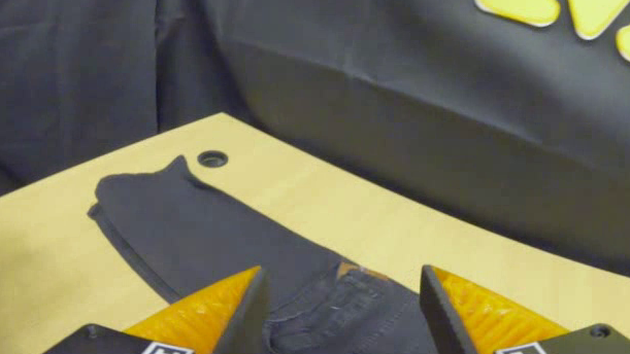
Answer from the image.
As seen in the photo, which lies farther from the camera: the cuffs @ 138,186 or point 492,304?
The cuffs @ 138,186.

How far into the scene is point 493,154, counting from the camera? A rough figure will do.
About 0.44 m.

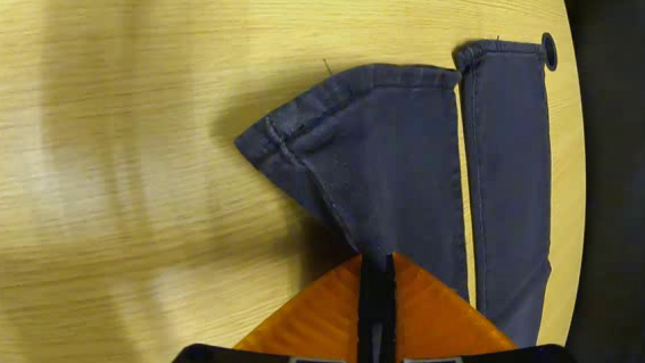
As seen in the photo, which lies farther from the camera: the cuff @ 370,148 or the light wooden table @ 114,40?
The cuff.

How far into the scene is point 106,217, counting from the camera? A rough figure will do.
About 0.13 m.

